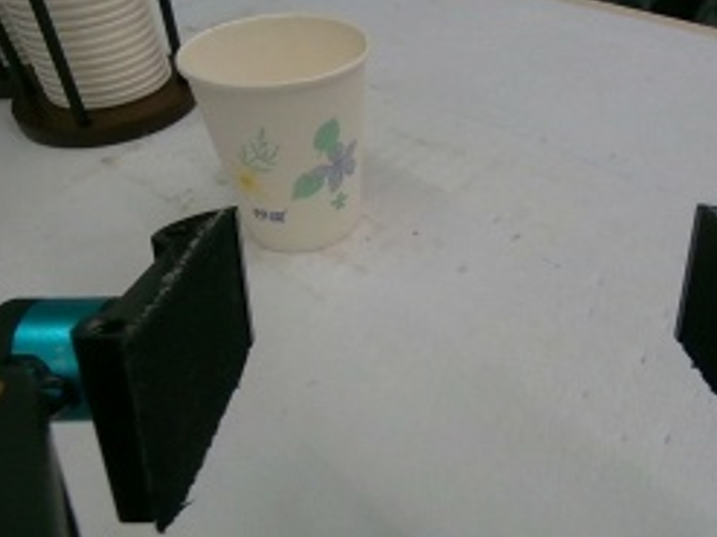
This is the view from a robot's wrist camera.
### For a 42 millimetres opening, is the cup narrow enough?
No

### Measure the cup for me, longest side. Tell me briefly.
98 millimetres.

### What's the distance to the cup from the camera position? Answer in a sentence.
It's roughly 273 millimetres from the lens.

